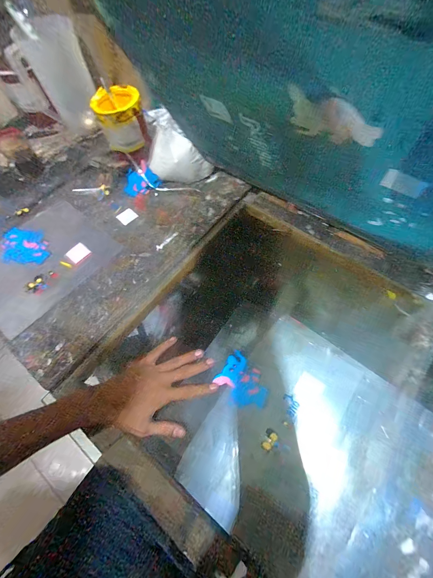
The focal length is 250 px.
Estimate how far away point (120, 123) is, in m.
0.580
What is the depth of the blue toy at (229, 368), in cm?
43.4
